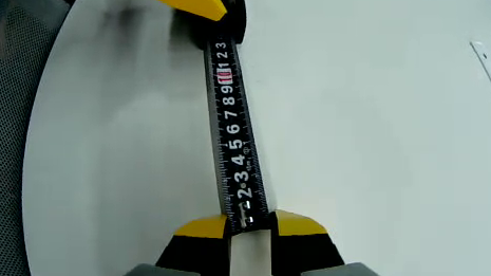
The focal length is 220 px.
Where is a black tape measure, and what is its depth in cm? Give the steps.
Pixel: (238, 166)
Edges: (212, 137), (252, 130)
Size in pixels = sqrt((252 - 212)**2 + (137 - 130)**2) = 41 px
Actual size ~ 2.4 cm
Depth = focal length * actual size / size in pixels = 220 * 2.4 / 41 = 12.9 cm
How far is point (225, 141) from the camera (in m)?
0.13
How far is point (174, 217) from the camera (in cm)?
12.6
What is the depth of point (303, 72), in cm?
16.9
